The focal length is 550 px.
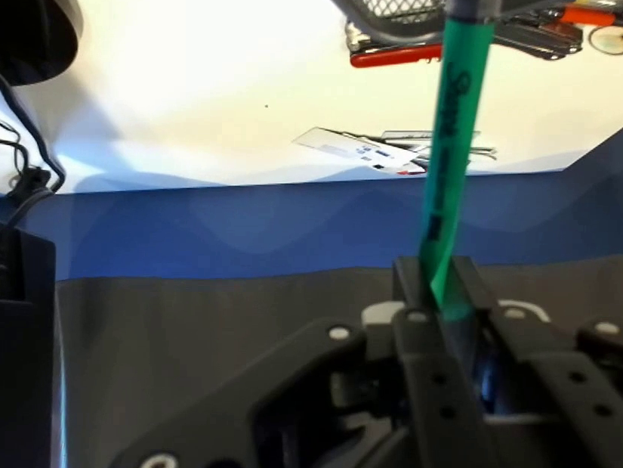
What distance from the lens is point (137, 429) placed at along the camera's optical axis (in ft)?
1.967

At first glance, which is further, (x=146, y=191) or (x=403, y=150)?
(x=146, y=191)

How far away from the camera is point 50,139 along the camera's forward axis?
55.8 cm

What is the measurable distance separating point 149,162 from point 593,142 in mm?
496

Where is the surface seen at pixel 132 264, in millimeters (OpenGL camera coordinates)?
(-234, -41, -738)

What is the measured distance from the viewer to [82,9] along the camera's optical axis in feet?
1.137

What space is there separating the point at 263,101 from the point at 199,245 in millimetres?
302

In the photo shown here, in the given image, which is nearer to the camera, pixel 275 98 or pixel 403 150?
pixel 275 98

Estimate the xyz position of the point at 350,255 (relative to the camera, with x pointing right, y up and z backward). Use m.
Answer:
(0.050, -0.028, -0.709)

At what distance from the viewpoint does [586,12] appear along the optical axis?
1.118 ft

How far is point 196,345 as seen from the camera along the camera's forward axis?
62.1cm

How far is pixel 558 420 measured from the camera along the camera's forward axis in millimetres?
88

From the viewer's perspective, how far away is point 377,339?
12.5cm

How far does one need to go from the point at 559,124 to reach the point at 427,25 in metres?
0.423

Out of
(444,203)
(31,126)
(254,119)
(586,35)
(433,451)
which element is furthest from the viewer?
(254,119)

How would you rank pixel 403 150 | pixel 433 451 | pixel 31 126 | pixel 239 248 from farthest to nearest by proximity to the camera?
pixel 239 248
pixel 403 150
pixel 31 126
pixel 433 451

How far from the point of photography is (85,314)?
61.4cm

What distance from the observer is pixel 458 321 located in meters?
0.143

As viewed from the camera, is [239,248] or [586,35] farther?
[239,248]

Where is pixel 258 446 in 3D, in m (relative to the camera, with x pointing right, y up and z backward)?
(-0.009, -0.035, -0.092)

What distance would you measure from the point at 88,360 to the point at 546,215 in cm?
57.1

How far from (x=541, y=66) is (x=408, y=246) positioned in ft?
1.053

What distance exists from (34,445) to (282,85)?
33.8cm
